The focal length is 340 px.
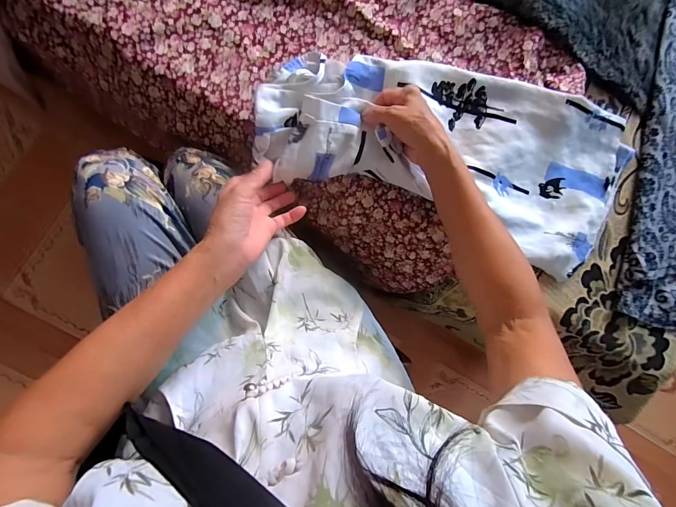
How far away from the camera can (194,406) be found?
1.176 feet

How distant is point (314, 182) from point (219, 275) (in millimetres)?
204

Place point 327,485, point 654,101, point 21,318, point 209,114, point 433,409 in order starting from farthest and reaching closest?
point 21,318
point 654,101
point 209,114
point 433,409
point 327,485

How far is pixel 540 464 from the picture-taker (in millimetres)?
221

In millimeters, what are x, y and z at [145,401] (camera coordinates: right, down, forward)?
(-208, 159, 384)

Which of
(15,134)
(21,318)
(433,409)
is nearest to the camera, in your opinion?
(433,409)

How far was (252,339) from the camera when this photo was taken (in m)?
0.402

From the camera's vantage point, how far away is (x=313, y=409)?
0.256 metres

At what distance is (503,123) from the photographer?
0.467 m

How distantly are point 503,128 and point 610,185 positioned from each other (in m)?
0.202

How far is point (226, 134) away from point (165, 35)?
5.22 inches

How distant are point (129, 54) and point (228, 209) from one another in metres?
0.251

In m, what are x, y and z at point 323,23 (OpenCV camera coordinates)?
(-0.018, -0.309, 0.450)

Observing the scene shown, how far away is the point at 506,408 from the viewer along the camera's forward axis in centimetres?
25.9

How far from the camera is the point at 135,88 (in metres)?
0.448

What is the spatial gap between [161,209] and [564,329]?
0.598 m

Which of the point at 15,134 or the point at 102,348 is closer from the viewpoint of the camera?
the point at 102,348

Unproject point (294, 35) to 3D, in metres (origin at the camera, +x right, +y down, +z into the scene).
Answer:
(-0.057, -0.290, 0.448)

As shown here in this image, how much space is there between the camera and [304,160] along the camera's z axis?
43.5 centimetres

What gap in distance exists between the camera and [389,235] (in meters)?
0.496

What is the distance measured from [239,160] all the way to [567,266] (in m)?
0.504

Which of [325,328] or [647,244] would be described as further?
[647,244]

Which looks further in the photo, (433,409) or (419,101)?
(419,101)
